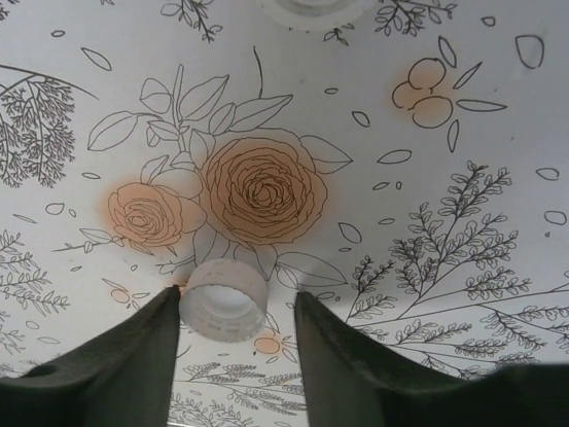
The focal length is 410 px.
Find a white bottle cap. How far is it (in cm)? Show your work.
Position in the image: (224, 295)
Edge pixels: (182, 295), (267, 305)
Size in pixels = √((267 - 182)² + (305 - 295)²) = 86 px
Real size ≈ 2.9 cm
Distance = focal length × real size / size in pixels = 410 × 2.9 / 86 = 13.8 cm
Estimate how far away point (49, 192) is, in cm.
13.8
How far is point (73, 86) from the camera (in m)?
0.114
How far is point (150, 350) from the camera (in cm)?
10.0
